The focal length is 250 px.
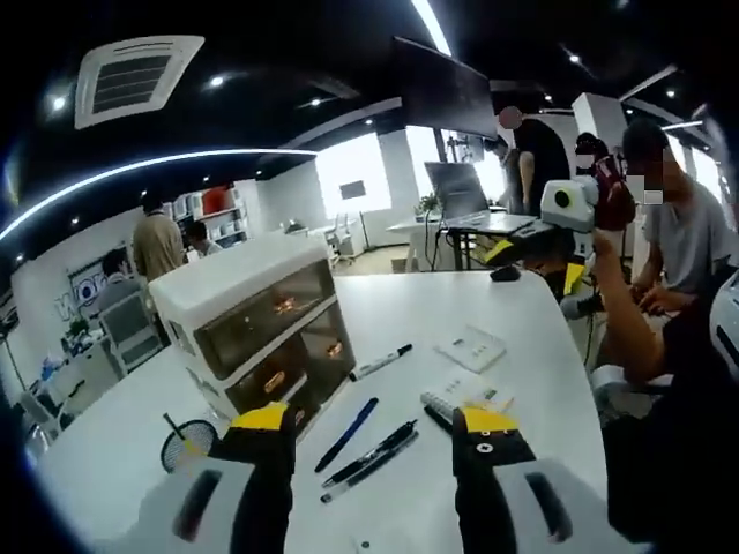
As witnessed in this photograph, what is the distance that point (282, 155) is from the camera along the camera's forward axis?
4600 millimetres

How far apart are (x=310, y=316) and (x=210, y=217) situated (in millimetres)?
5329

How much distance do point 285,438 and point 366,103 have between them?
4432mm

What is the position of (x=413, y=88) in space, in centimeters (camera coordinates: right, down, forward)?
(12.3, -62.8, 54.1)

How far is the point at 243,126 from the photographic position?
272.8 cm

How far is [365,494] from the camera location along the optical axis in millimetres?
194

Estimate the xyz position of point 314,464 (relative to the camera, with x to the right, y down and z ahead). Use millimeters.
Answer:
(-72, 209, 239)

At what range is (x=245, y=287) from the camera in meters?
0.223

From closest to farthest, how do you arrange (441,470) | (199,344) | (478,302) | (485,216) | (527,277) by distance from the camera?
(199,344) < (441,470) < (478,302) < (527,277) < (485,216)

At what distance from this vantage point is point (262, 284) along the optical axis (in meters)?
0.242

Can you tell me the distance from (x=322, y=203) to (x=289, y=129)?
185.5cm

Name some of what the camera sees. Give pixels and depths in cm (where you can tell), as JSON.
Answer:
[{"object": "marker", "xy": [381, 362], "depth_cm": 40.3}, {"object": "white desk", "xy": [508, 311], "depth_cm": 47.7}, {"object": "small white card", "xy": [471, 347], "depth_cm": 38.2}, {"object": "black mesh pen cup", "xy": [188, 443]}, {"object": "blue pen", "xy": [346, 433], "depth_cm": 27.6}]

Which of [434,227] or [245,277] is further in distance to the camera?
[434,227]

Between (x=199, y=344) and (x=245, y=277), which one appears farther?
(x=245, y=277)

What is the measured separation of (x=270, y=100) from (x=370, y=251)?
3495 mm

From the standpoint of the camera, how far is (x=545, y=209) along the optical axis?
25.7 cm

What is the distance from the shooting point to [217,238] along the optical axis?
4.337 m

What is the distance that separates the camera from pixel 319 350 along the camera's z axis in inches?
12.99
